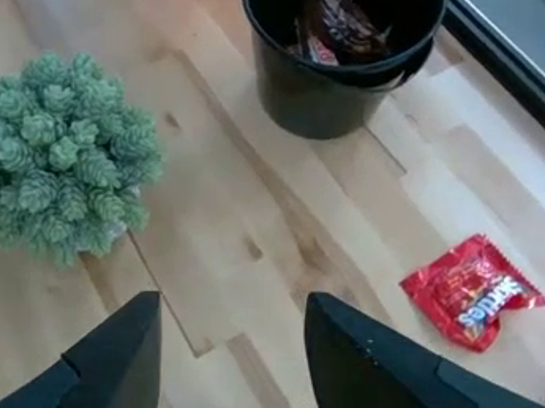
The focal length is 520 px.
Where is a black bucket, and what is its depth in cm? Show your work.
Location: (318, 97)
Edge pixels: (255, 45), (432, 45)
Apparent size = 432 - 255 = 177 px
Actual size ≈ 12.0 cm
Depth = focal length · actual size / apparent size = 520 · 12.0 / 177 = 35.3 cm
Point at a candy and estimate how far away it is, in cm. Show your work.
Location: (473, 285)
Edge pixels: (444, 253), (499, 327)
Apparent size = √((499 - 444)² + (327 - 253)²) = 92 px
Actual size ≈ 6.6 cm
Depth = focal length · actual size / apparent size = 520 · 6.6 / 92 = 37.3 cm
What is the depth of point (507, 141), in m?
0.440
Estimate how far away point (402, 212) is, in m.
0.423
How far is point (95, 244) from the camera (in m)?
0.349
